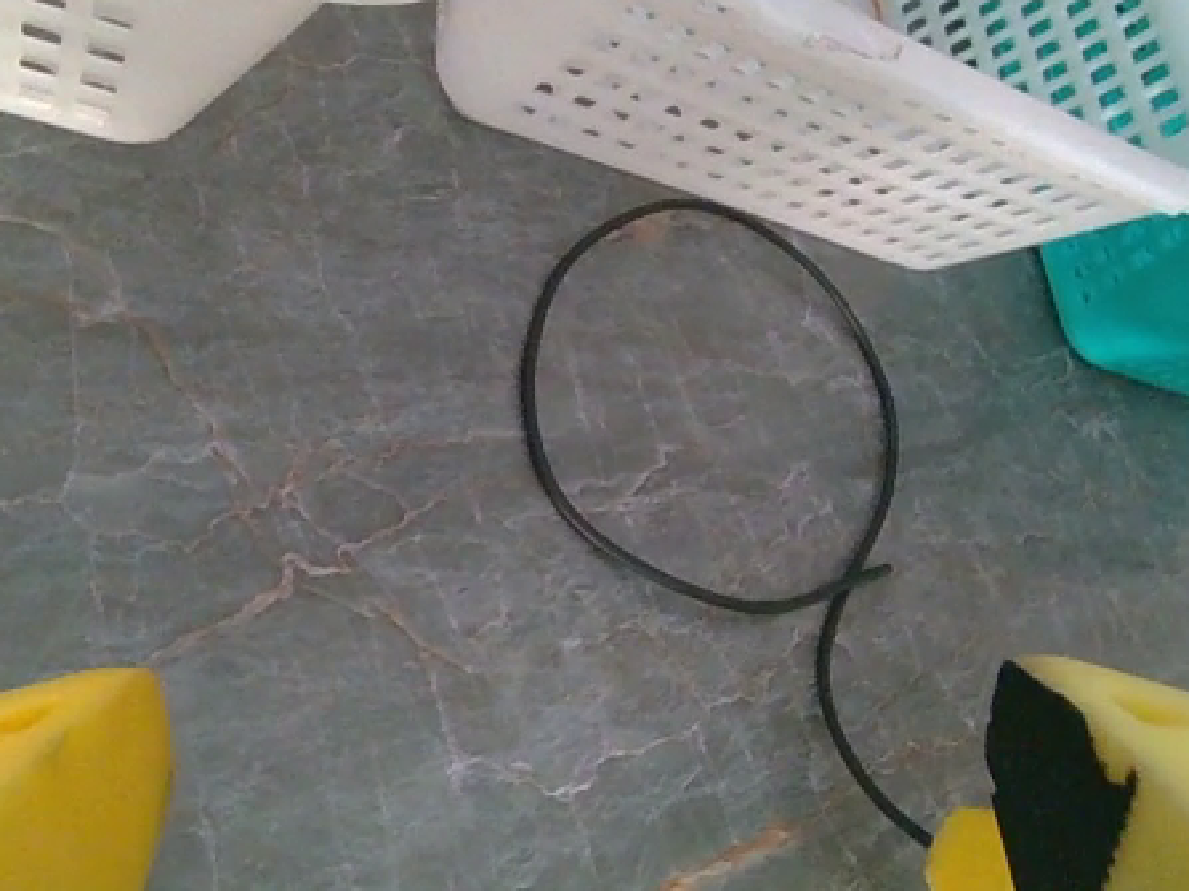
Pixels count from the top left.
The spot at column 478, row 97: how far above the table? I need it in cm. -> 1.8
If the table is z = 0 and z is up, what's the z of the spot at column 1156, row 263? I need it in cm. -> 5.2
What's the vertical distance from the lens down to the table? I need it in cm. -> 21.0
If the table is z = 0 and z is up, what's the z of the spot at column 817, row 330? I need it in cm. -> 0.0
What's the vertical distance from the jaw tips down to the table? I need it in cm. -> 12.6
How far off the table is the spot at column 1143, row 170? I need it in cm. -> 10.6
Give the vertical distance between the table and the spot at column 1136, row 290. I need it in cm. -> 4.0
